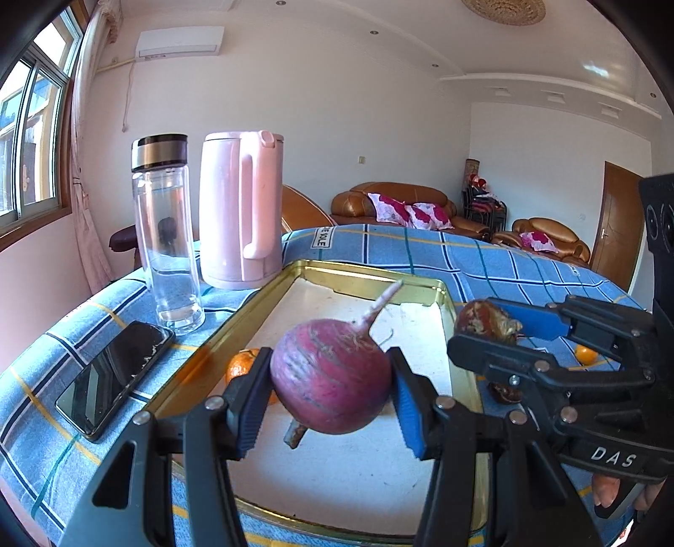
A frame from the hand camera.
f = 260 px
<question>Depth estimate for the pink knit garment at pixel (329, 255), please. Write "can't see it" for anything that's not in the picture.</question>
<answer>can't see it</answer>
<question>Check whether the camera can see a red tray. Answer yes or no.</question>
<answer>no</answer>
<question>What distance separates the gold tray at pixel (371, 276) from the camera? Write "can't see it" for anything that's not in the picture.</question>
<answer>0.326 m</answer>
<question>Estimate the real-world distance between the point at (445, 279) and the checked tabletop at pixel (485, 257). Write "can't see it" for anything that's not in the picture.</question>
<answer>0.128 m</answer>
